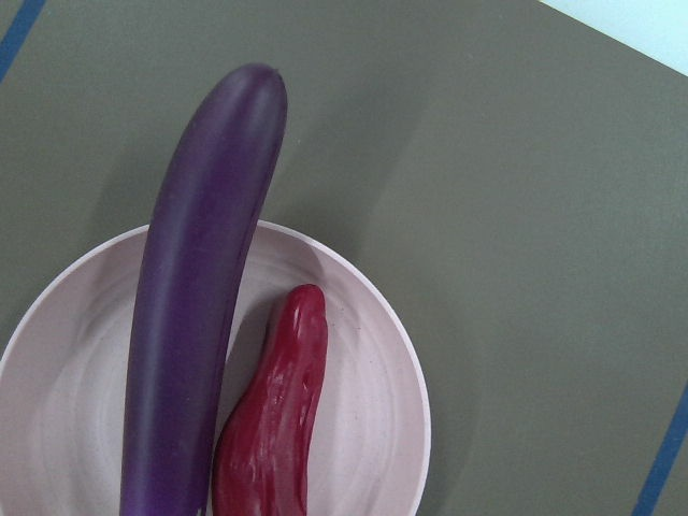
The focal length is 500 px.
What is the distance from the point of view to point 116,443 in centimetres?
24.8

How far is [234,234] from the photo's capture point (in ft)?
0.646

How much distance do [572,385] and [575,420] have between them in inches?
0.73

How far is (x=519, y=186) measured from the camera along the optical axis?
264 millimetres

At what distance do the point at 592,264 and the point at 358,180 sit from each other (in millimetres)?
132

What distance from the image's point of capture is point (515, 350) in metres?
0.261

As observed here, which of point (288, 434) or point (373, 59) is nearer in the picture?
point (288, 434)

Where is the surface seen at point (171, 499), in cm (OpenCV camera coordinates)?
(-7.0, 9.7, 20.2)

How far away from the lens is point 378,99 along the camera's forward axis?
26.3cm

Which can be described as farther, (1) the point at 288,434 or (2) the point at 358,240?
(2) the point at 358,240

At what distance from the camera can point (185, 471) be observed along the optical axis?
204mm

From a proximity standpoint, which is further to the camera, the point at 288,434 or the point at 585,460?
the point at 585,460

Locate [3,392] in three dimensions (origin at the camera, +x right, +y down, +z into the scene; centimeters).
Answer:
(-15.3, 6.0, 22.4)

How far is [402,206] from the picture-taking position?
26.2cm

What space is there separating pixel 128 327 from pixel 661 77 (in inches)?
12.23

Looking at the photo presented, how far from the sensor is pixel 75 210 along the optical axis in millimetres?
257

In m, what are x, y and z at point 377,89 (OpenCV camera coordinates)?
(0.018, -0.090, 0.264)

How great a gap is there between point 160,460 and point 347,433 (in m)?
0.092

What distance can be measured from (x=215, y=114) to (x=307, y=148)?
0.254 feet

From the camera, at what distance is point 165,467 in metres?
0.201

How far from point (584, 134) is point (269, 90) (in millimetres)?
174
